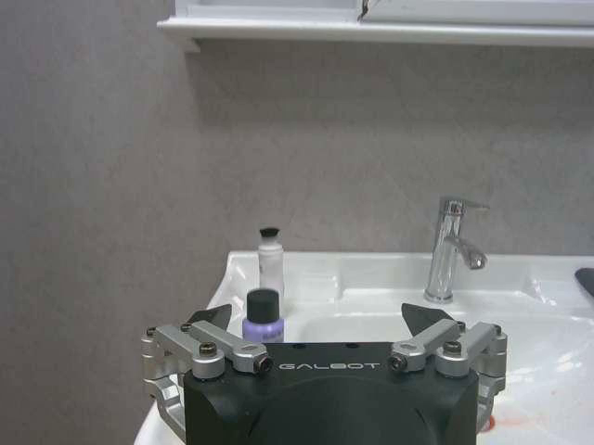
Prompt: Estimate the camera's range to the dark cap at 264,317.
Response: 36.2 centimetres

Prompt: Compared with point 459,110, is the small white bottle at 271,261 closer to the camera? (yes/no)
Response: Yes

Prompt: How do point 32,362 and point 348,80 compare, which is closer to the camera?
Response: Point 348,80

